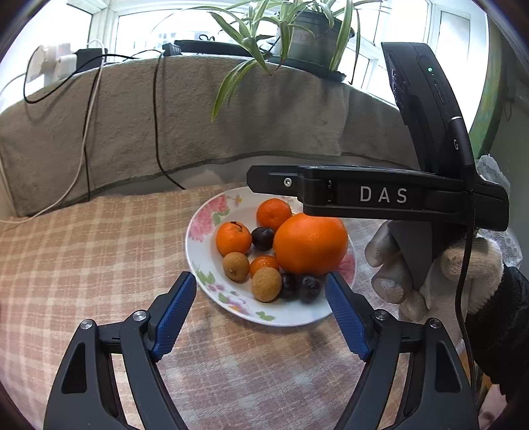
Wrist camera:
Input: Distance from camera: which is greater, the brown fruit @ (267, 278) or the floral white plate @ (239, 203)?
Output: The floral white plate.
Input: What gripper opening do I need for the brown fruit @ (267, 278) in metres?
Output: Approx. 0.025 m.
